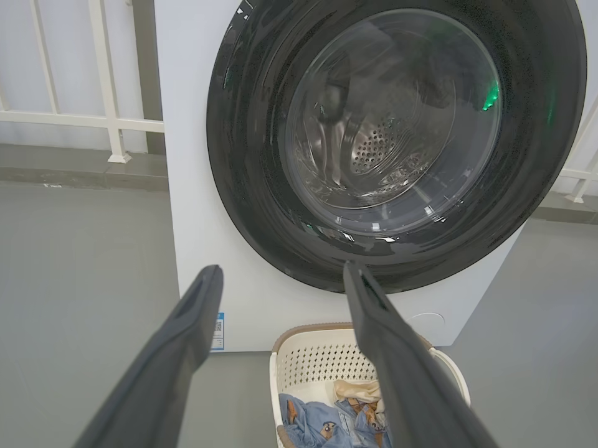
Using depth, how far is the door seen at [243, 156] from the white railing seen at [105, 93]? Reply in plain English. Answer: Measured point to point, the door seen at [243, 156] and the white railing seen at [105, 93] are 0.935m apart.
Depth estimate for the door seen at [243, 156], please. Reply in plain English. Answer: The camera sees the door seen at [243, 156] at a depth of 0.371m.
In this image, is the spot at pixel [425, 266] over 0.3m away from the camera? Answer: Yes.
